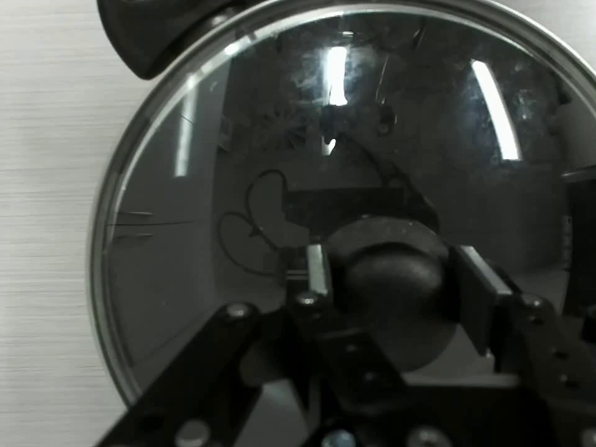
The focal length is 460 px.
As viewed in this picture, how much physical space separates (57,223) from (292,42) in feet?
0.742

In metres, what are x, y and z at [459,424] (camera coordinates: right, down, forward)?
(0.030, 0.038, 0.086)

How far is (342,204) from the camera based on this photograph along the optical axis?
0.636 ft

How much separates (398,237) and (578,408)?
7.9 centimetres

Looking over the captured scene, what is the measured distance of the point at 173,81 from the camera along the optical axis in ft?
0.627

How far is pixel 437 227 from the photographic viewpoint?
0.635ft

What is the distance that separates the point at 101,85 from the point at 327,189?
204 mm

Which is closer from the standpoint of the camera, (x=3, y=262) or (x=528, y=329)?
(x=528, y=329)

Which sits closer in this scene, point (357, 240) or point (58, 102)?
point (357, 240)

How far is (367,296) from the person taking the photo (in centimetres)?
14.7

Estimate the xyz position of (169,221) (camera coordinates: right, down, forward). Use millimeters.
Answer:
(-56, -1, 200)

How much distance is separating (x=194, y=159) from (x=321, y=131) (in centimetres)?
5.6

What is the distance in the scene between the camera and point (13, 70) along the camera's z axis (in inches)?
12.40

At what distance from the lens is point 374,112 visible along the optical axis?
0.189 meters

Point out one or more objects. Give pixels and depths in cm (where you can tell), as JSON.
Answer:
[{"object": "dark round knob", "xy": [397, 272], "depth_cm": 14.6}, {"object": "clear-glass lid", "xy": [172, 261]}]

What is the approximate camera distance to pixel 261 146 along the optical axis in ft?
0.635

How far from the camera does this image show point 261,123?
0.631 feet

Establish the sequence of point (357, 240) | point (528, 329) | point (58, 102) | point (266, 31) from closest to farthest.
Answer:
point (528, 329) → point (357, 240) → point (266, 31) → point (58, 102)
